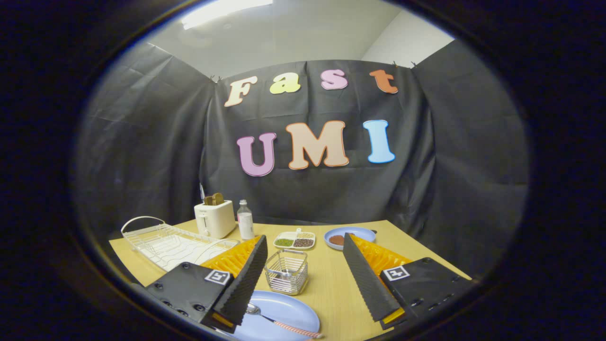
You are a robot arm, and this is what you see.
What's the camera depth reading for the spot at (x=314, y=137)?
About 884 millimetres
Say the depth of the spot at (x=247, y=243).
About 118 millimetres
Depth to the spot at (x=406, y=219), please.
About 765 millimetres
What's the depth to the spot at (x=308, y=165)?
About 892 millimetres
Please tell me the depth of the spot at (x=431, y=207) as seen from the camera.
About 740 millimetres
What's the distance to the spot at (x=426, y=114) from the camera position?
About 733 millimetres
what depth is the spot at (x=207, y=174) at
About 926 millimetres
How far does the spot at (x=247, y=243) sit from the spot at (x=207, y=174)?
About 1039 millimetres
